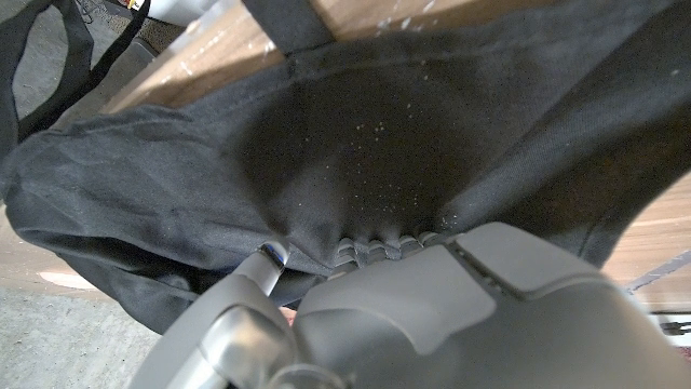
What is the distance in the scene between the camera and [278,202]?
0.120 metres

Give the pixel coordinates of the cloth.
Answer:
(410, 141)

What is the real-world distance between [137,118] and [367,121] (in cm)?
8.9

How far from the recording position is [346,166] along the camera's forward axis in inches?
4.09

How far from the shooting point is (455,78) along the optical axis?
0.252 ft

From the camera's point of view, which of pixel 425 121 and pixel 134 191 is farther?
pixel 134 191

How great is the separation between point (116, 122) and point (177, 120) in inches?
1.02

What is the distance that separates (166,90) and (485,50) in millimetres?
114

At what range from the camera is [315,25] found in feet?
0.237

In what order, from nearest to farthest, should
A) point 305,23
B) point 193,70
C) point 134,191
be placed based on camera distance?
point 305,23
point 193,70
point 134,191

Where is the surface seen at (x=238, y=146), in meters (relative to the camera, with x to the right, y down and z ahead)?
(-0.041, -0.020, 0.097)

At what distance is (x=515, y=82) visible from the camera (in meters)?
0.076

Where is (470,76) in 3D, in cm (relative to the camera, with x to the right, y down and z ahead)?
(4.1, -3.6, 7.6)

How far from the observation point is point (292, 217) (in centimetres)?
12.7

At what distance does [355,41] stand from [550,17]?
52 mm

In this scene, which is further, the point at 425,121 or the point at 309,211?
the point at 309,211

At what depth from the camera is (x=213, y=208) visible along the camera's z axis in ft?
0.412

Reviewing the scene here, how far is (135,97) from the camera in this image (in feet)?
0.315
